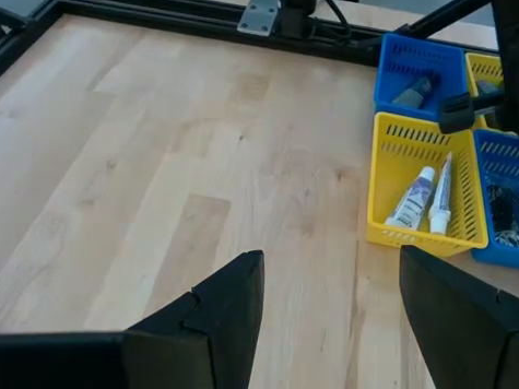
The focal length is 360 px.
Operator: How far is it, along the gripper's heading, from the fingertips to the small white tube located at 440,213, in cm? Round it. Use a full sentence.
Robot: The approach depth from the fingertips to the small white tube located at 440,213 is about 25 cm.
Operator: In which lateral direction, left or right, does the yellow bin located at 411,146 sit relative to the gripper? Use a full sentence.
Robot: To reach the yellow bin located at 411,146, the hand has to go right.
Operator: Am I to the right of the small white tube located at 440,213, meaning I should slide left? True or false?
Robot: False
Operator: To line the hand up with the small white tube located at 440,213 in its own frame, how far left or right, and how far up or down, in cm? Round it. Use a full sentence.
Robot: The alignment correction needed for the small white tube located at 440,213 in the tool frame is 14 cm to the right and 9 cm down.
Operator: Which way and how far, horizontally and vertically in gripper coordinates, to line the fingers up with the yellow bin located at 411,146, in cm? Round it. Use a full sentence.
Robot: The sideways and vertical offset from the gripper's axis to the yellow bin located at 411,146 is 13 cm to the right and 3 cm down.
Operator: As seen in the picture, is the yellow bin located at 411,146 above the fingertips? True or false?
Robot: True.
